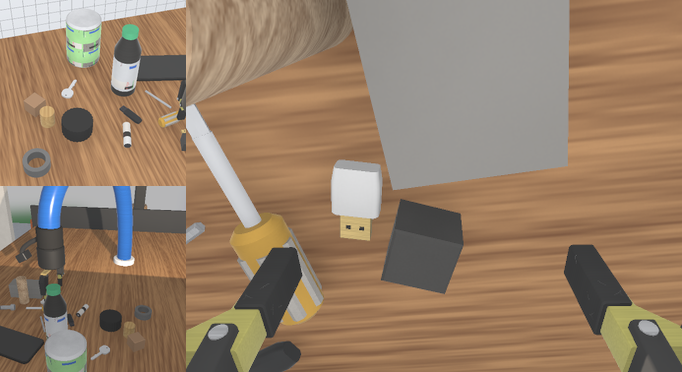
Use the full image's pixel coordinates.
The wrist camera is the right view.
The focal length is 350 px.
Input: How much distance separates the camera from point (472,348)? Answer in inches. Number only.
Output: 7.1
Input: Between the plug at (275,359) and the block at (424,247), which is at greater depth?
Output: plug
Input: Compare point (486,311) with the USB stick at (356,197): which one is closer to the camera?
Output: USB stick at (356,197)
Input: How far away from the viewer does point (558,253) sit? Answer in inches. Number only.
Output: 6.0
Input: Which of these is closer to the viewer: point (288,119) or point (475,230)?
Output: point (288,119)
